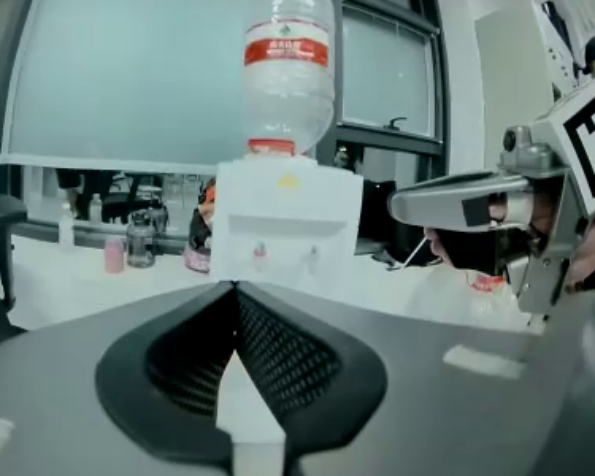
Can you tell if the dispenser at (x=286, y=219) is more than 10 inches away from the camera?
Yes.
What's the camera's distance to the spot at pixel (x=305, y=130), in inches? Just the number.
19.3
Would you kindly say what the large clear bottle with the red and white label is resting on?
The large clear bottle is upside down on top of the white water dispenser.
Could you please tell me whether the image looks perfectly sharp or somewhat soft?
The image looks somewhat soft, with fine details a little blurred.
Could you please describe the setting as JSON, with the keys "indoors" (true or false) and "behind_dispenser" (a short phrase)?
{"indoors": true, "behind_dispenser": "windows with pale blinds"}
